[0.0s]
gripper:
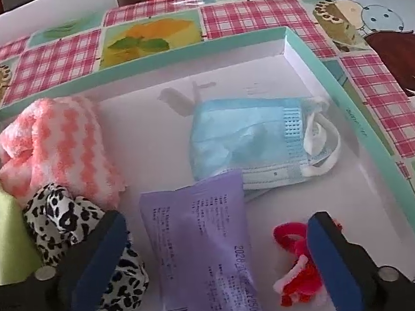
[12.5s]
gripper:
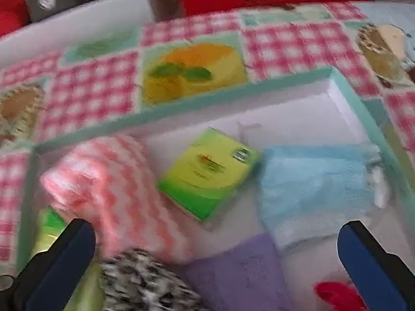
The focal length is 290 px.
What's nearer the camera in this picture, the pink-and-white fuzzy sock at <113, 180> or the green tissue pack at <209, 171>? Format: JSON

{"estimate": "pink-and-white fuzzy sock"}

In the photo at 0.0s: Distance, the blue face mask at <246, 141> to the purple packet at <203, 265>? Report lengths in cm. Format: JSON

{"estimate_cm": 7.7}

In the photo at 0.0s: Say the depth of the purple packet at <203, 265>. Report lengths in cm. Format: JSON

{"estimate_cm": 14.2}

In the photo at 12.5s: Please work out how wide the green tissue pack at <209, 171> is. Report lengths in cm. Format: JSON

{"estimate_cm": 6.2}

